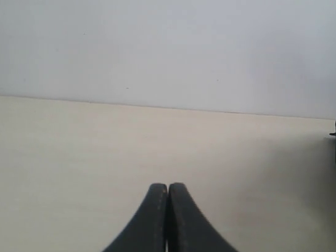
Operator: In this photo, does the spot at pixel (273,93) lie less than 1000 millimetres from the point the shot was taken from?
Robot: Yes.
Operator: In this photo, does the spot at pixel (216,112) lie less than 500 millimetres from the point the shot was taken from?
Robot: No.
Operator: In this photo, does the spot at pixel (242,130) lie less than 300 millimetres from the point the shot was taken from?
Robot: No.
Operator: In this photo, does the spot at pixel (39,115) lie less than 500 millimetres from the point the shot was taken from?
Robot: No.
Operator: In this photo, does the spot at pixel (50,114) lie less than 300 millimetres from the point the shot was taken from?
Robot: No.
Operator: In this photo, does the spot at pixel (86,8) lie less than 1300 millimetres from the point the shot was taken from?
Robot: Yes.
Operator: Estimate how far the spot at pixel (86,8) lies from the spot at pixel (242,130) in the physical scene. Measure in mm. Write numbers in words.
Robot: Four hundred twelve millimetres.
